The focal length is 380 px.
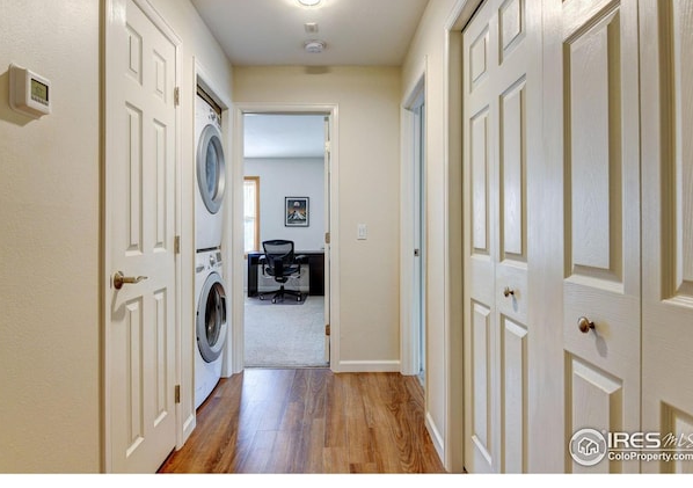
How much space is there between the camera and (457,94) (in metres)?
1.70

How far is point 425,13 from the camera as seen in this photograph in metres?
2.14

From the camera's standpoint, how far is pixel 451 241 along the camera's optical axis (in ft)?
5.63

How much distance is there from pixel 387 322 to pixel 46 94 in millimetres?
2499

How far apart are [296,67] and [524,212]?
233 cm

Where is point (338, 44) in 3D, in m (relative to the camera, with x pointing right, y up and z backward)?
(-0.05, 1.36, -2.55)

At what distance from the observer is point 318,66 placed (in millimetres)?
2892

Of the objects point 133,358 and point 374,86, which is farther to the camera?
point 374,86

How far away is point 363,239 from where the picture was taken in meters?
2.96

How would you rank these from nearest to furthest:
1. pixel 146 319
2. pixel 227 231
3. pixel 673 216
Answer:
pixel 673 216, pixel 146 319, pixel 227 231

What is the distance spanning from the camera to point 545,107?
100cm

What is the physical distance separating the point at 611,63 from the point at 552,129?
0.21 metres

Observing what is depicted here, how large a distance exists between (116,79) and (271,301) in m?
4.72

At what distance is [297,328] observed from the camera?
14.0 ft

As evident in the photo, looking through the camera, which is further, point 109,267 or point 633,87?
point 109,267

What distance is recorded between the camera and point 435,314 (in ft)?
6.51

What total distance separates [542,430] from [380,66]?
2.68m

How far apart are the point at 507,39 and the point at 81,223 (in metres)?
1.51

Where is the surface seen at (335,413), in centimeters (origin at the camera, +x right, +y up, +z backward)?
(-7, -102, -227)

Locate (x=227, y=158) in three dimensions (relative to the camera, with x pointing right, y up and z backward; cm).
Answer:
(-89, 64, -278)

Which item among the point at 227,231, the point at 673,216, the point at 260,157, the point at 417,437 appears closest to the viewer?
the point at 673,216

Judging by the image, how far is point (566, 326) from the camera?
0.92 meters
